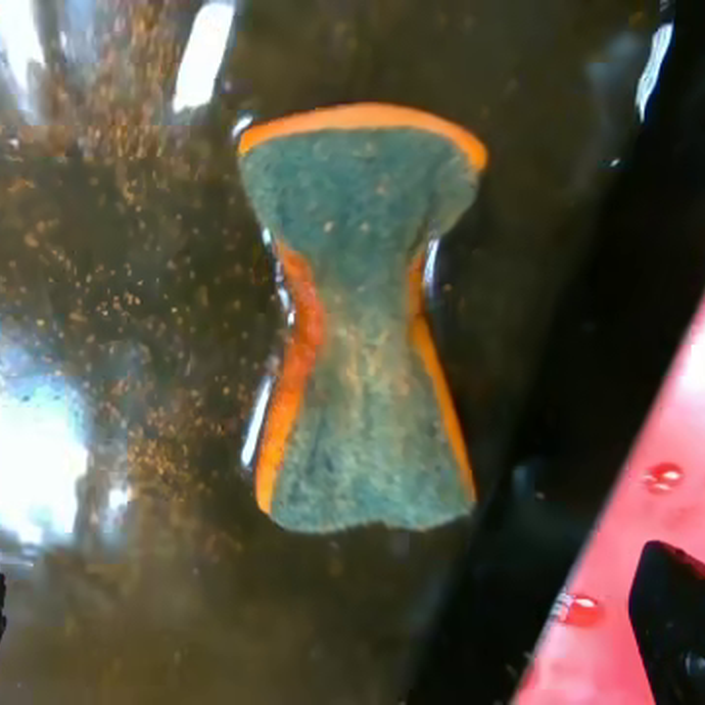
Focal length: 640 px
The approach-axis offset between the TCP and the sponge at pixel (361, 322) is 6 centimeters.
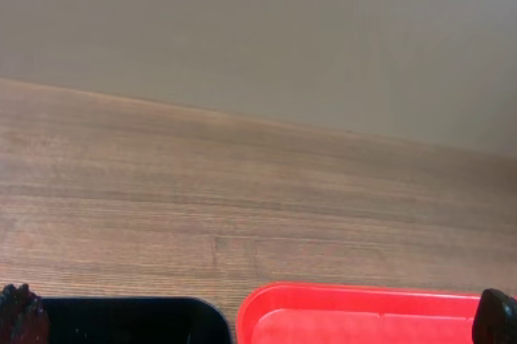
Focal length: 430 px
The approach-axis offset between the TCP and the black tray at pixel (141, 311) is 12 centimeters.
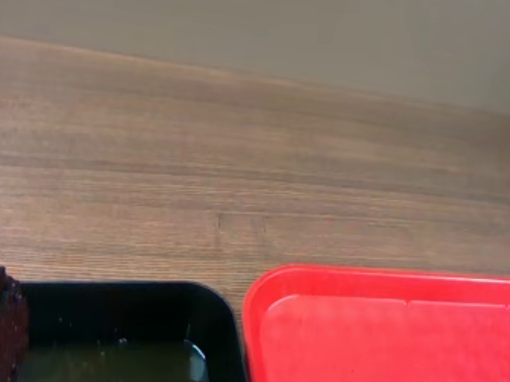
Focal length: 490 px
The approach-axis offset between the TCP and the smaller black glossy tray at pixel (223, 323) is 12 centimeters.
